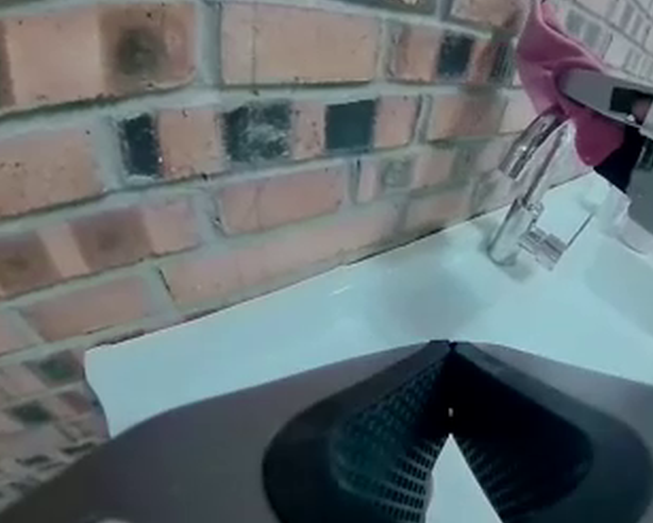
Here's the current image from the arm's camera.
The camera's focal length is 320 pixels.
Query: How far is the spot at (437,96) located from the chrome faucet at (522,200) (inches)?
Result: Around 7.9 inches, point to point.
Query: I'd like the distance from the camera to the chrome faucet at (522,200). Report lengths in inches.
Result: It's roughly 14.0 inches from the lens.
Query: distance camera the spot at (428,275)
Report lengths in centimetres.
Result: Depth: 38.6 centimetres.
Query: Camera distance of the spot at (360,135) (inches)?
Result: Estimated at 9.9 inches.
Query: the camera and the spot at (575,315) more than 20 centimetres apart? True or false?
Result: True
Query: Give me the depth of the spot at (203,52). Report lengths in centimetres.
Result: Somewhere near 16.6 centimetres.
